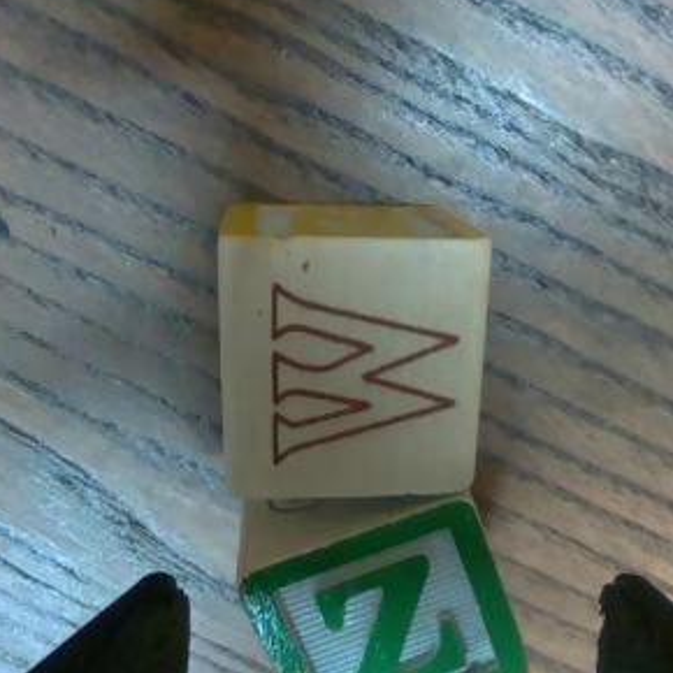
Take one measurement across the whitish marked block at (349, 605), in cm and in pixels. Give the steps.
Physical span ~ 3.0 cm
Endpoints: (261, 637), (491, 556)
Span in the image = sqrt((491 - 261)**2 + (637 - 556)**2) = 244 px
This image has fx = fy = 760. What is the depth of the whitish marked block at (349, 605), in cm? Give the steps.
Depth = focal length * physical span / span in the image = 760 * 3.0 / 244 = 9.3 cm
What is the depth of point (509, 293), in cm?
11.4
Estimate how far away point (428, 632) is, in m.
0.094
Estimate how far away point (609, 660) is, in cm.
9.2
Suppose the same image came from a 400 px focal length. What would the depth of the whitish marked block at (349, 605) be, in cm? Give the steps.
Depth = focal length * physical span / span in the image = 400 * 3.0 / 244 = 4.9 cm
